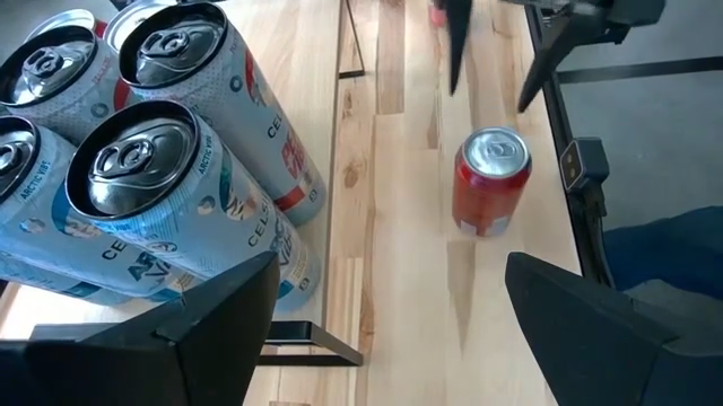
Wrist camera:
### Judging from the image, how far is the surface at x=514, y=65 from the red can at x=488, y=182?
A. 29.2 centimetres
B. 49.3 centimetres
A. 29.2 centimetres

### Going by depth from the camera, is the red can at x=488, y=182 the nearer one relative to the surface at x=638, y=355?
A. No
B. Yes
A. No

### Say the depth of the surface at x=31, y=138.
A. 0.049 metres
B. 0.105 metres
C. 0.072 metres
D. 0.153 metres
D. 0.153 metres

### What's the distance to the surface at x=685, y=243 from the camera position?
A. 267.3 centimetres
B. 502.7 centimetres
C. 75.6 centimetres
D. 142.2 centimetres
C. 75.6 centimetres

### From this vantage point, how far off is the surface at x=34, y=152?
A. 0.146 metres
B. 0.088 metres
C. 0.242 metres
A. 0.146 metres

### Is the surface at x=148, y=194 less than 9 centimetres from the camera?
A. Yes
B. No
B. No

